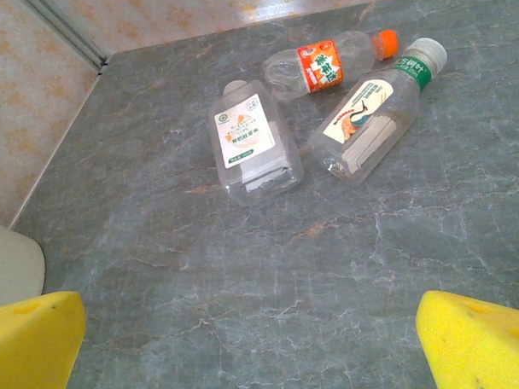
<question>If the picture were mirrored top-to-bottom, would the orange-label bottle at [320, 60] then sit nearer the bottom edge than the white-capped bottle at [256, 153]?</question>
<answer>yes</answer>
<question>Would a sideways shift to the camera's left take the gripper toward or away from the orange-label bottle at [320, 60]?</question>
<answer>away from</answer>
<question>Taking image rows numbered from the top, is the row of the white-capped bottle at [256, 153] minus the row of the orange-label bottle at [320, 60] positive or negative?</question>
<answer>positive</answer>
